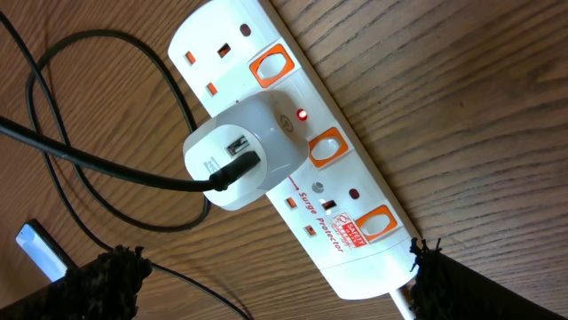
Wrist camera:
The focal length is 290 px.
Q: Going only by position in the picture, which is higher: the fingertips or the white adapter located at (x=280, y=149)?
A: the white adapter located at (x=280, y=149)
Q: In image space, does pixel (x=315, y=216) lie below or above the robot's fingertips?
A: above
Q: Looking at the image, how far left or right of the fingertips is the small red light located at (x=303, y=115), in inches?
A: right by 0.5 in
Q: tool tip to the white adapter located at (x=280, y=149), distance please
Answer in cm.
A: approx. 5.7 cm
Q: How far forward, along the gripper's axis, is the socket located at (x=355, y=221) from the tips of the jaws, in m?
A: approx. 0.070 m
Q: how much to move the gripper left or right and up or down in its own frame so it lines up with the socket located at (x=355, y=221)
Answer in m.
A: right by 0.044 m; down by 0.035 m
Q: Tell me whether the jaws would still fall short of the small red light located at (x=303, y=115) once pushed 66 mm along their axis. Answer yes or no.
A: yes
